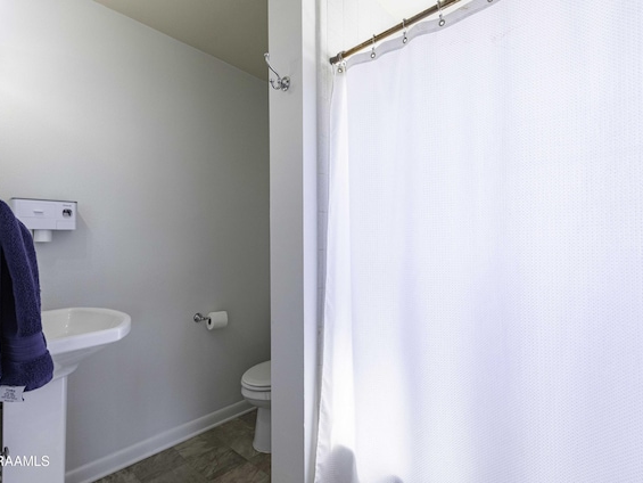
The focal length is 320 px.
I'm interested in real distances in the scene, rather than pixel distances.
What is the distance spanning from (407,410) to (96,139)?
1999mm

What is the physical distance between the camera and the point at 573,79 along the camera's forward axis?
80 cm

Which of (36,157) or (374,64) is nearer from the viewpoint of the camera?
(374,64)

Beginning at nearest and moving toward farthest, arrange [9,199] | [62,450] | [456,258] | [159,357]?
[456,258] → [62,450] → [9,199] → [159,357]

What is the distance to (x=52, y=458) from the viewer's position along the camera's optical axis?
115 centimetres

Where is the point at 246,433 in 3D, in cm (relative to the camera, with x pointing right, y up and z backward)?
(-50, -127, -210)

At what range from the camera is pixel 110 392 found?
1.75m

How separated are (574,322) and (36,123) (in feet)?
7.49

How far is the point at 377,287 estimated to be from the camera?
3.86 ft

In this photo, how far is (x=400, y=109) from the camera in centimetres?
112

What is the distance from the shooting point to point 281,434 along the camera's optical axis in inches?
52.4

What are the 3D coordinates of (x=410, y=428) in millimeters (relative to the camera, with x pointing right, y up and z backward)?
(297, -627, -1079)

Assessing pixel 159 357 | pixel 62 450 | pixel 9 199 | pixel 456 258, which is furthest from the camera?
pixel 159 357

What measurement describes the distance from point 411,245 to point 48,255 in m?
1.72

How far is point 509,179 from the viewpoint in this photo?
0.90 m

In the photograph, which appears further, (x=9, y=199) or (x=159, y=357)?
(x=159, y=357)

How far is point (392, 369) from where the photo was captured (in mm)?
1129

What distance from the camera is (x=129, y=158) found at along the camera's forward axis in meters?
1.84

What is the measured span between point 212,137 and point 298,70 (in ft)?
3.81

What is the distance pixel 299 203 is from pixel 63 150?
1.33 m

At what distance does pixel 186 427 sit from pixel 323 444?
1.23 meters

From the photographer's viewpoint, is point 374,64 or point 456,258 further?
point 374,64

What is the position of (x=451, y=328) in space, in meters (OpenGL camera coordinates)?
(0.40, -0.27, -1.00)
